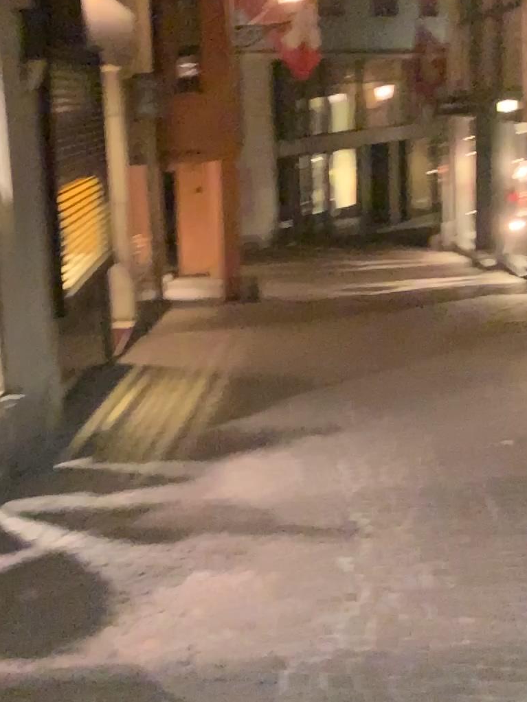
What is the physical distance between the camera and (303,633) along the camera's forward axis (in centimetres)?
409

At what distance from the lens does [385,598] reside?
442 centimetres

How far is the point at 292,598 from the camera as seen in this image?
4411 millimetres

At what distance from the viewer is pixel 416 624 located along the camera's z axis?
13.8 ft

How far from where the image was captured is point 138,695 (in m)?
3.60

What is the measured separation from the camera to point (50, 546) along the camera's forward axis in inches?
196
